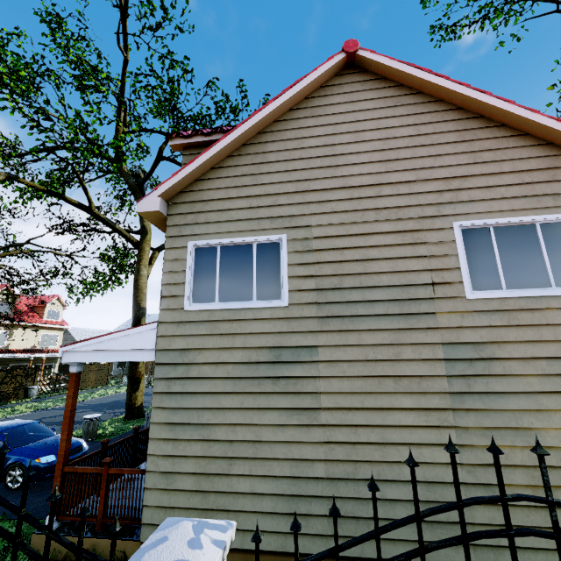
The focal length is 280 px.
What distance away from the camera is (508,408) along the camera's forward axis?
425 centimetres

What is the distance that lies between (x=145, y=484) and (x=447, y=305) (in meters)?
5.89

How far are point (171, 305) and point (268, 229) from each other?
2.39 meters

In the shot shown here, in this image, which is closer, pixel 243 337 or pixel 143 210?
pixel 243 337

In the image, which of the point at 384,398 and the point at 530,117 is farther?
the point at 530,117

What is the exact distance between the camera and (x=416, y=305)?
479cm

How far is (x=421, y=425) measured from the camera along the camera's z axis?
4355 mm

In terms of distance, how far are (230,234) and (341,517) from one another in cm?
507

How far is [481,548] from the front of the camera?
3.92 metres

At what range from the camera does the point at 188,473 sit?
466 centimetres

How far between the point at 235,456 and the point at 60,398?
25.8m

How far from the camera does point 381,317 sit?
4.82 m

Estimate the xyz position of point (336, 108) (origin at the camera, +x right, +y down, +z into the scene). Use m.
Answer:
(1.18, -3.65, 5.94)

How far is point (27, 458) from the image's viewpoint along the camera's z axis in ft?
24.6

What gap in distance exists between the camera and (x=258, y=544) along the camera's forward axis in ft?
4.68

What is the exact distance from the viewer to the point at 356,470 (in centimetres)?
434

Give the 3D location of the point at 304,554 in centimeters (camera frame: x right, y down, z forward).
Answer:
(36, 409, 419)

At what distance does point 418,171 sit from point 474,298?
8.36 ft

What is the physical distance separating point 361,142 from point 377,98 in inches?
43.4

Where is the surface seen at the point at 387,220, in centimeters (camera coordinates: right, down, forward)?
(200, -112, 522)

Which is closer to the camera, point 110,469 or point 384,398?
point 384,398
